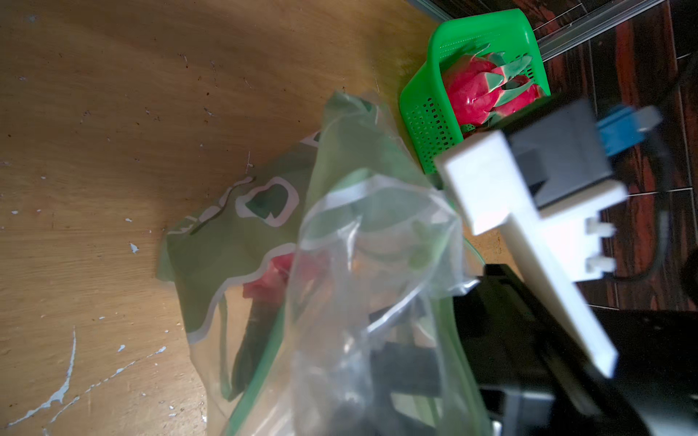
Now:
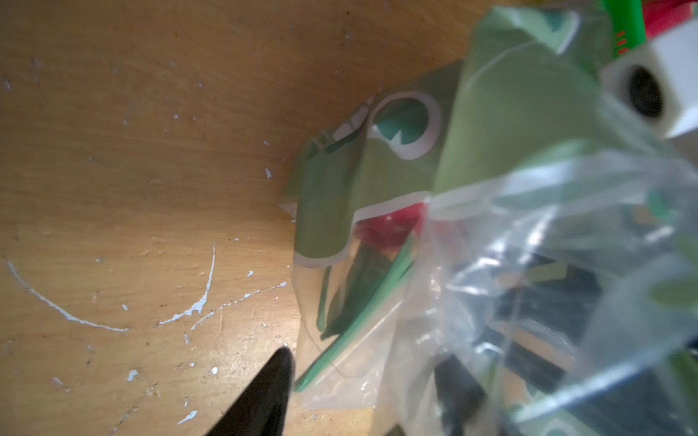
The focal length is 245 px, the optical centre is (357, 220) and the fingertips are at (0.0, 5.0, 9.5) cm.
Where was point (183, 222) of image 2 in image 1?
[30, 315]
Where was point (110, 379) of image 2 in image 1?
out of view
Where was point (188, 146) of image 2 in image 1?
[33, 238]
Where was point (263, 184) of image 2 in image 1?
[129, 258]
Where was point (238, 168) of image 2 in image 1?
[98, 249]
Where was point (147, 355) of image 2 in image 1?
out of view
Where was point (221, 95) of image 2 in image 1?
[71, 184]
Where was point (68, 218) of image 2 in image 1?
out of view
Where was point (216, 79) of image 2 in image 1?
[63, 170]
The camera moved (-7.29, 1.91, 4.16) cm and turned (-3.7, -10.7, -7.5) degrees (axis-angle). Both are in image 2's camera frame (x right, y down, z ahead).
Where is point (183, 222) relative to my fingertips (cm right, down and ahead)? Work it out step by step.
Same point in image 1: (30, 315)
Lens distortion: small
With the camera's turn undone = (30, 315) rotated by (3.7, 10.7, 7.5) degrees = (130, 250)
Parallax in x = 130 − 183 = -53 px
Pixels from centre = 130 − 357 = -227 px
Depth = (focal length × move right − pixels from centre × move ahead) ÷ parallax = (245 × (-7.29) − (-227) × 4.16) ÷ (-53) = (-1786.05 − (-944.32)) ÷ (-53) = -841.73 ÷ (-53) = 15.9 cm
Right of the camera = (x − centre x) × depth ÷ focal length = (183 − 357) × 15.9 ÷ 245 = -11.3 cm
Down from the camera = (y − centre y) × depth ÷ focal length = (222 − 220) × 15.9 ÷ 245 = 0.1 cm
Offset = (right, down, depth) − fingertips = (-11.3, 0.1, 15.9) − (0.0, 5.0, 9.5) = (-11.3, -4.9, 6.4) cm
Is that point where the fingertips would close? no
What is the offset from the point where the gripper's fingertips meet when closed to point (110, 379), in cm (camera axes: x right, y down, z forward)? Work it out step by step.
Same point in image 1: out of view, so can't triangulate
Depth by eye ≈ 15.3 cm
Right of the camera ≈ -15.5 cm
Down from the camera ≈ 9.3 cm
Offset = (right, down, depth) − fingertips = (-15.5, 9.3, 15.3) − (0.0, 5.0, 9.5) = (-15.5, 4.3, 5.8) cm
Is that point where the fingertips would close? no
